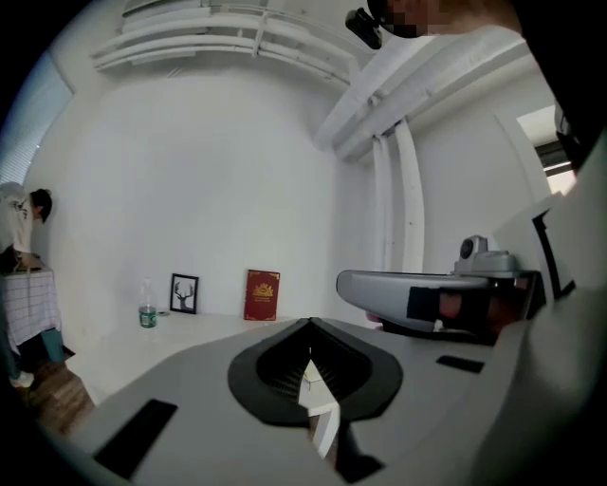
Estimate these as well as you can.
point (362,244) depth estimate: 105 centimetres.
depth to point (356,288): 10 centimetres.
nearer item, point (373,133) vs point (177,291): Point (177,291).
